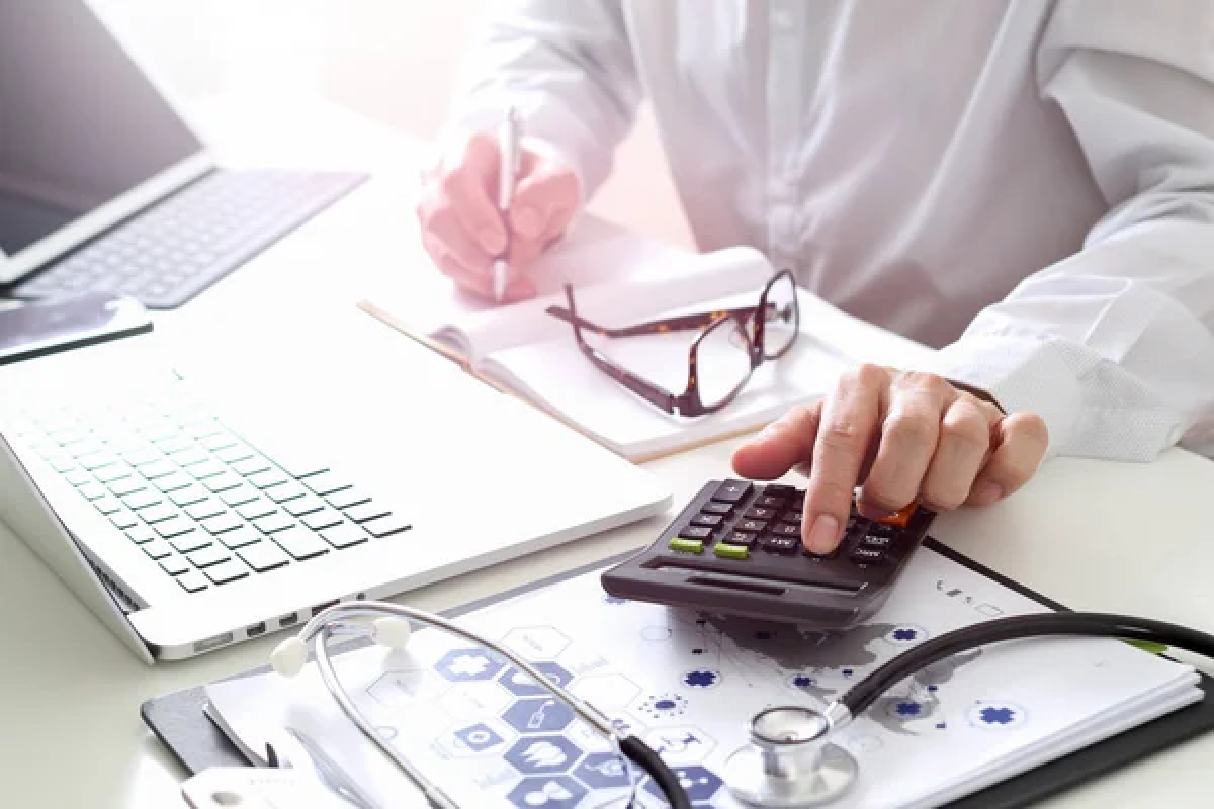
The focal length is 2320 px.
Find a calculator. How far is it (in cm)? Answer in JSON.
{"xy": [767, 561], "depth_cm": 97.4}
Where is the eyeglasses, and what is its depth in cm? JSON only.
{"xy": [709, 348], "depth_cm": 125.4}
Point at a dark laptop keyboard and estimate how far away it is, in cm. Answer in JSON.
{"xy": [193, 235], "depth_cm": 145.9}
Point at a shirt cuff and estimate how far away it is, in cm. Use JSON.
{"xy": [1065, 395], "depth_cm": 113.4}
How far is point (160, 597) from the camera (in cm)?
99.7
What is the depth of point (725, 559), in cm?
97.8
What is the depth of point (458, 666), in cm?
94.6
